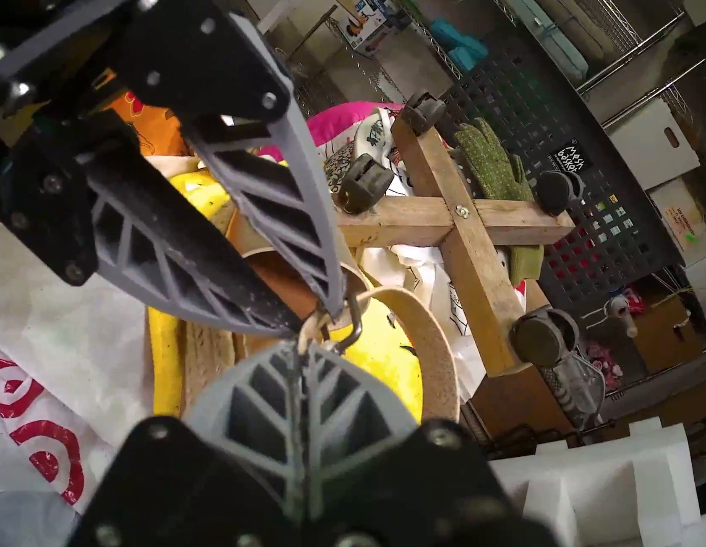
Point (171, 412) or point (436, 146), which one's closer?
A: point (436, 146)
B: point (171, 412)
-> B: point (171, 412)
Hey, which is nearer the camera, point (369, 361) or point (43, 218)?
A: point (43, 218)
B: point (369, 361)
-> A: point (43, 218)
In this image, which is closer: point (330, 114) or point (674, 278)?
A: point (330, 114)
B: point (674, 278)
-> A: point (330, 114)
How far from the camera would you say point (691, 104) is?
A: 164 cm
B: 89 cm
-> A: 164 cm
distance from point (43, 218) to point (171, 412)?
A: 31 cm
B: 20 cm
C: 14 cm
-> C: 14 cm
